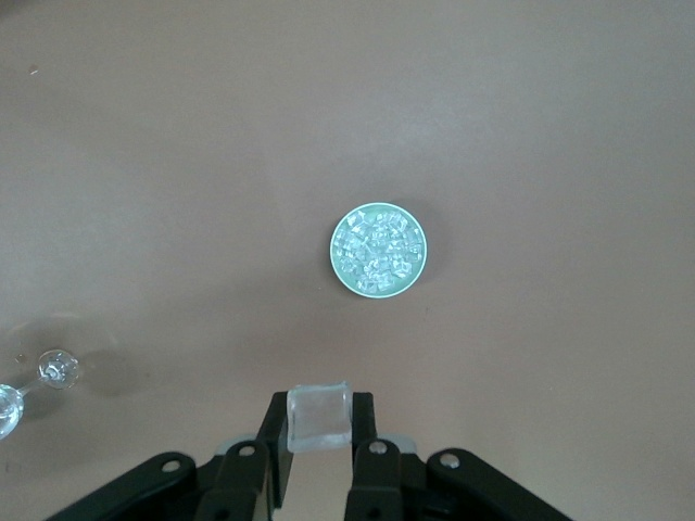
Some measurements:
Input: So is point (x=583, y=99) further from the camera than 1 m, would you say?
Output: no
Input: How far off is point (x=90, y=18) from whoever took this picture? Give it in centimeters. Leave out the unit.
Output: 58.9
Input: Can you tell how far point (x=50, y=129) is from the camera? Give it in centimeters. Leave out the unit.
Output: 61.7
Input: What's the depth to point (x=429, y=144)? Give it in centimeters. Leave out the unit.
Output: 60.9
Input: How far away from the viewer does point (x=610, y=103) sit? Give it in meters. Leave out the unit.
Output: 0.593
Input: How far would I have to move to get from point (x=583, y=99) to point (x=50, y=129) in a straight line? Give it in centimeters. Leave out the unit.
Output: 77.8
